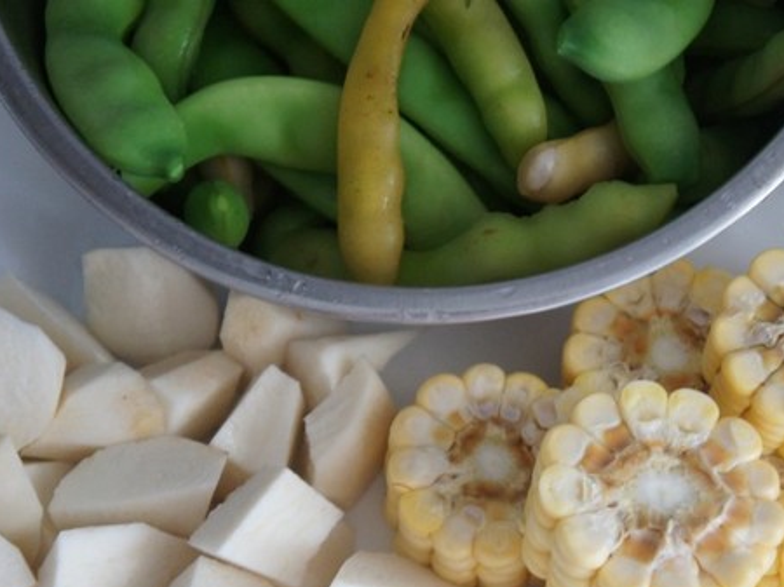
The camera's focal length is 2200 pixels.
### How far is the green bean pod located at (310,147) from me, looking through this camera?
44.8 cm

